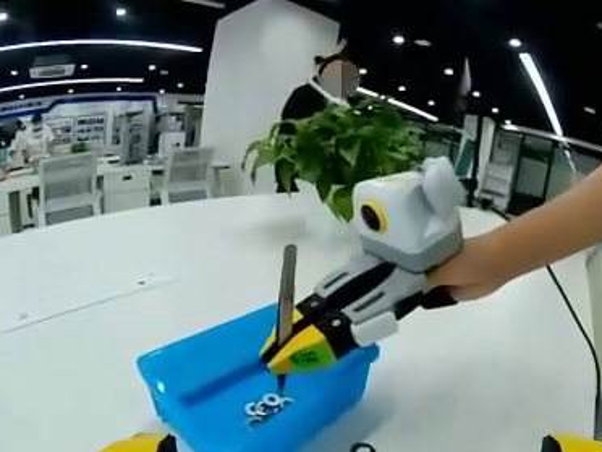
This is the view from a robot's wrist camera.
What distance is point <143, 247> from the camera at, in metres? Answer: 0.66 m.
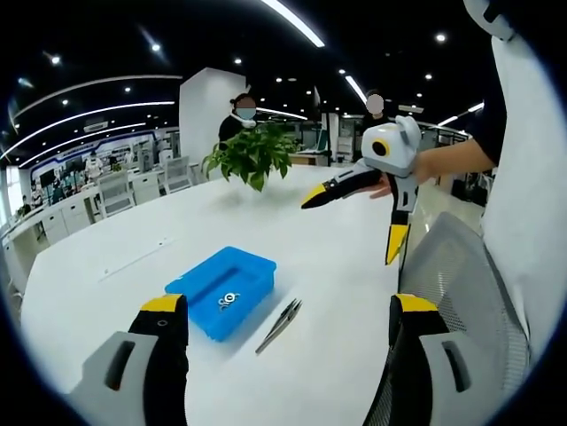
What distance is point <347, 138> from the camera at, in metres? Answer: 4.99 m.
